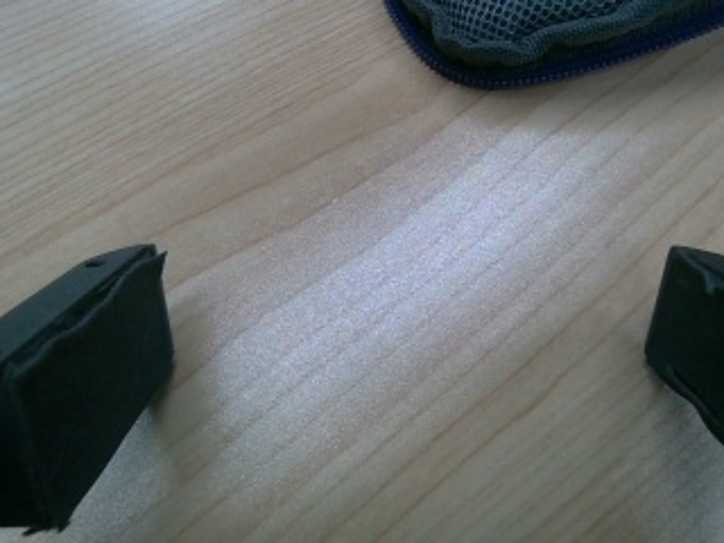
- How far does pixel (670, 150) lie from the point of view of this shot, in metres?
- 0.11 m.
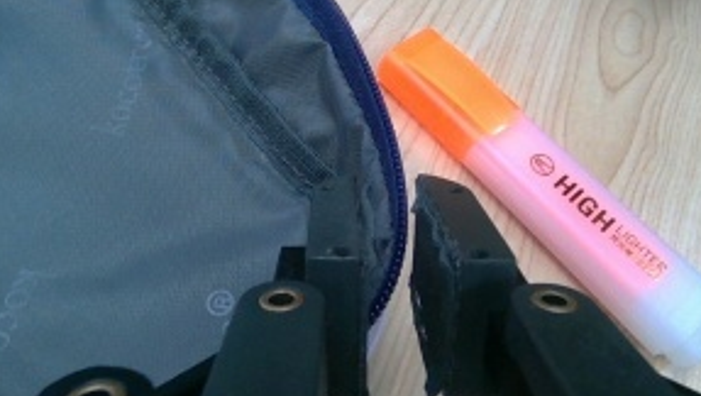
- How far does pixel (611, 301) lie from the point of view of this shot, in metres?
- 0.14 m.
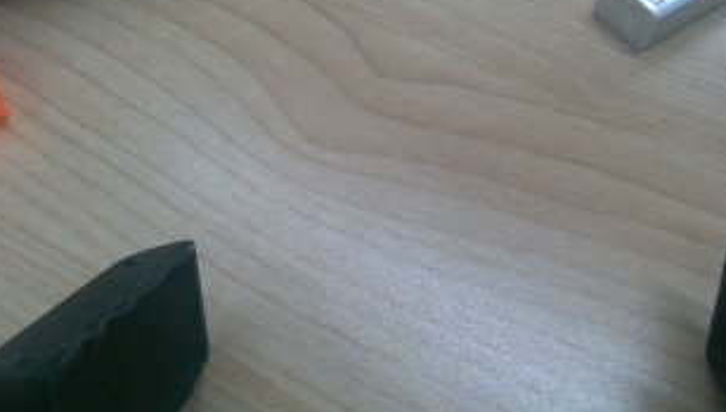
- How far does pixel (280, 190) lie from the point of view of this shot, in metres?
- 0.11 m.
